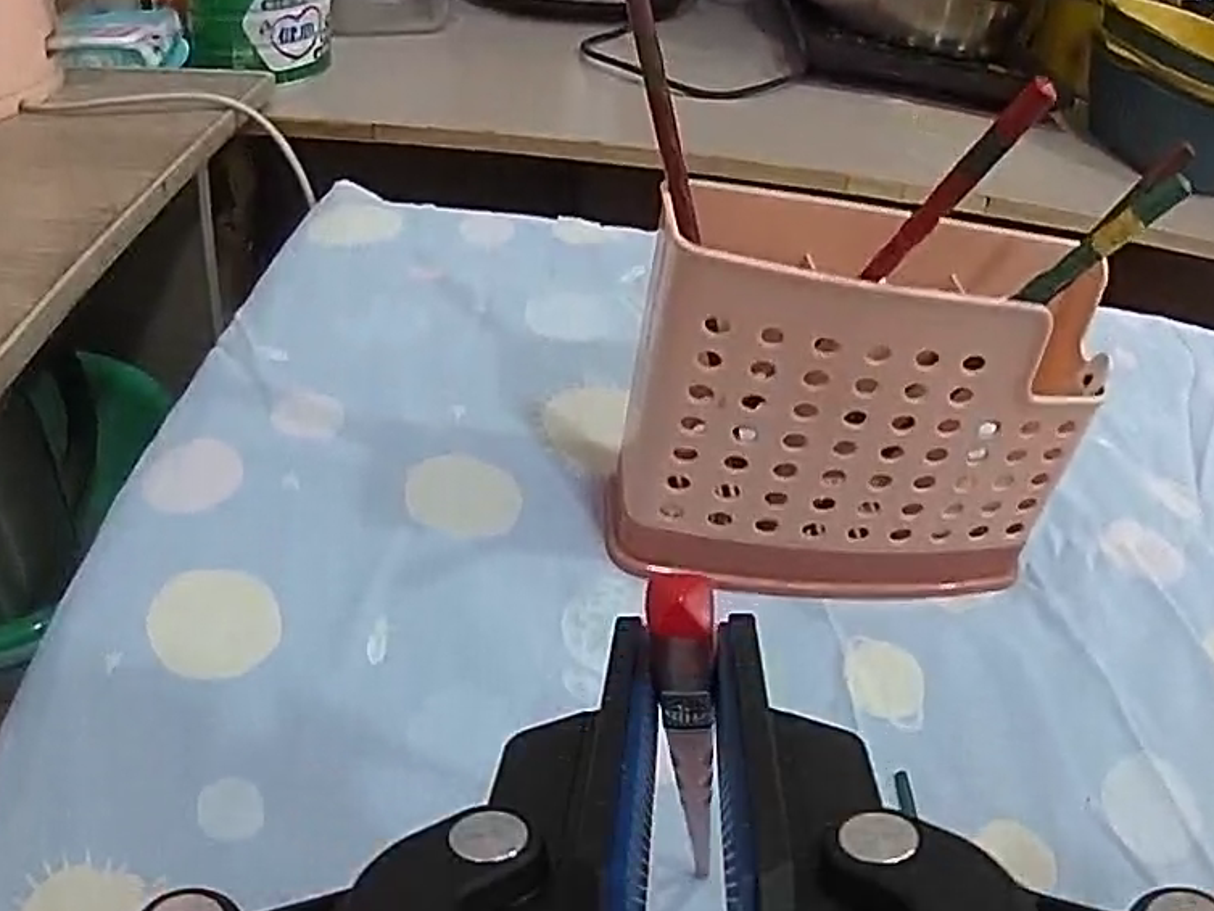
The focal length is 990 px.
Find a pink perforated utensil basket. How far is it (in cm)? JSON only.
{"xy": [828, 435], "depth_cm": 36.0}
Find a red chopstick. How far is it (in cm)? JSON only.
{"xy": [1034, 100], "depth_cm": 25.9}
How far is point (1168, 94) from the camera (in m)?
0.810
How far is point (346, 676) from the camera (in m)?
0.329
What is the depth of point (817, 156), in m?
0.751
